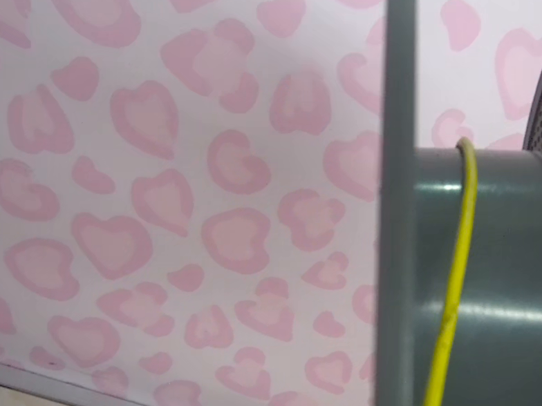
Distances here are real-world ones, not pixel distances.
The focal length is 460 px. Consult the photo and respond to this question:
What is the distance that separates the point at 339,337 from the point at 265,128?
9.37 inches

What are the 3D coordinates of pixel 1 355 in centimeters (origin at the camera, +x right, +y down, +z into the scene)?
(-28.4, 15.9, 59.6)

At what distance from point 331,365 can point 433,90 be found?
31.8 centimetres

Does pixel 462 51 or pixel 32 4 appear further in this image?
pixel 32 4

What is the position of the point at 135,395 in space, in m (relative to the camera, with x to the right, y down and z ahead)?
(-0.151, 0.215, 0.601)

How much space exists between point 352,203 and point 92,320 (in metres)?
0.31

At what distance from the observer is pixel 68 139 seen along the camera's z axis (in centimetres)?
45.8

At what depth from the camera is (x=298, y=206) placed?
1.479ft

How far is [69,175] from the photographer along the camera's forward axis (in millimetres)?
475

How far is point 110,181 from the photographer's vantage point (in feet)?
1.54

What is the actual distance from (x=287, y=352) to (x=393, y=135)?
50.9 cm

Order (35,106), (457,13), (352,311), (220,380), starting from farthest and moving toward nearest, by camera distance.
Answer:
(220,380)
(352,311)
(35,106)
(457,13)

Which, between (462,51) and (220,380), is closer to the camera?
(462,51)

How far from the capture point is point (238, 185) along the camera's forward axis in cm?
45.1

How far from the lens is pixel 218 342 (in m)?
0.55

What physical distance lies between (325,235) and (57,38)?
0.871 ft

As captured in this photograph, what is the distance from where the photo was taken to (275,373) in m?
0.55

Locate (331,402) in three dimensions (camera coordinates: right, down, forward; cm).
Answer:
(7.8, 23.0, 56.5)

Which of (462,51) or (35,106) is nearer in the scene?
(462,51)

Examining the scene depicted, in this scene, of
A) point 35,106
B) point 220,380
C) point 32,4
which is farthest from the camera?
point 220,380

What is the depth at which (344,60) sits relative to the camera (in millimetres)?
384

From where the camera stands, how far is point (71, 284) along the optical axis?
21.03 inches

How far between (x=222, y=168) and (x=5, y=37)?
0.18 metres
